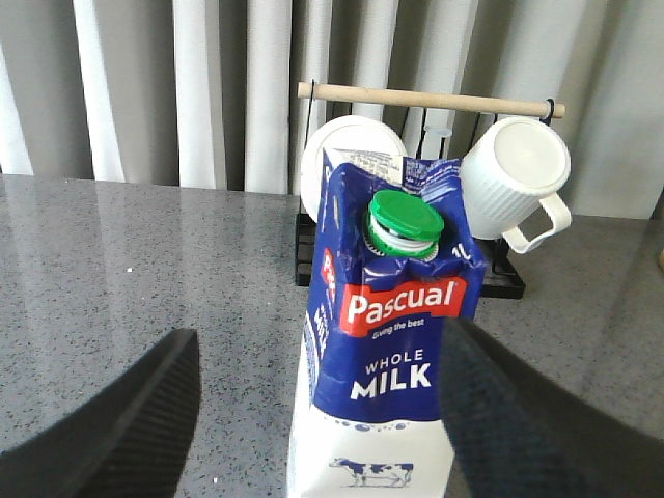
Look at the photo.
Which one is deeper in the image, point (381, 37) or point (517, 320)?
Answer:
point (381, 37)
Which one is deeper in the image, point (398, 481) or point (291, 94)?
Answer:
point (291, 94)
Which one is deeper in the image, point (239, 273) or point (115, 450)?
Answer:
point (239, 273)
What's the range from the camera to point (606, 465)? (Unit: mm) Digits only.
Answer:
64
